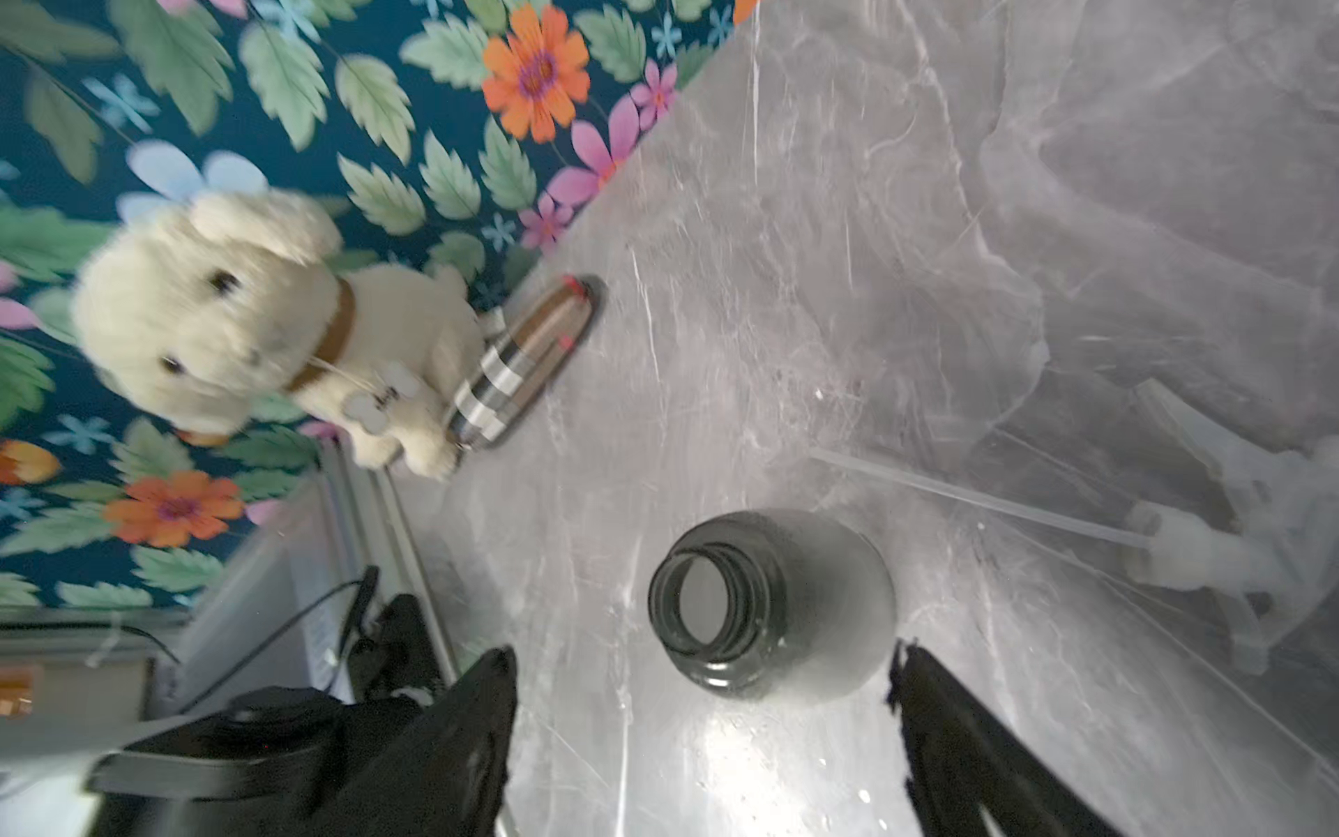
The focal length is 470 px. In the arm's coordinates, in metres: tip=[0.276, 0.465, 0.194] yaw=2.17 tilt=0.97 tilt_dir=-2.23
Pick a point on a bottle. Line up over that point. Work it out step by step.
Bottle: at (769, 600)
Where the gripper would land: (758, 667)
Gap right in the image: about 0.005 m
Gap up in the image: about 0.017 m
Image right, in the arm's axes = (cos(yaw), sin(yaw)) = (cos(2.17), sin(2.17)) = (-0.564, 0.826)
Image up, in the arm's axes = (-sin(yaw), cos(yaw)) = (-0.826, -0.564)
Move = gap right * image right + gap up * image up = 0.005 * (-0.564, 0.826) + 0.017 * (-0.826, -0.564) = (-0.017, -0.005) m
New position = tip + move = (0.276, 0.465) + (-0.017, -0.005) = (0.259, 0.460) m
Distance to move = sqrt((-0.017)^2 + (-0.005)^2) = 0.018 m
Lined up before moving (within 0.02 m)? 0.018 < 0.02, so yes
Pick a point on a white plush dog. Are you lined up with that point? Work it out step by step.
White plush dog: at (216, 315)
Where the gripper would land: (758, 667)
Gap right in the image: about -0.306 m
Gap up in the image: about 0.165 m
Image right, in the arm's axes = (cos(yaw), sin(yaw)) = (cos(2.17), sin(2.17)) = (-0.564, 0.826)
Image up, in the arm's axes = (-sin(yaw), cos(yaw)) = (-0.826, -0.564)
Move = gap right * image right + gap up * image up = -0.306 * (-0.564, 0.826) + 0.165 * (-0.826, -0.564) = (0.036, -0.346) m
New position = tip + move = (0.276, 0.465) + (0.036, -0.346) = (0.312, 0.119) m
Distance to move = sqrt(0.036^2 + (-0.346)^2) = 0.348 m
Lined up (within 0.02 m)? 0.348 >= 0.02, so no
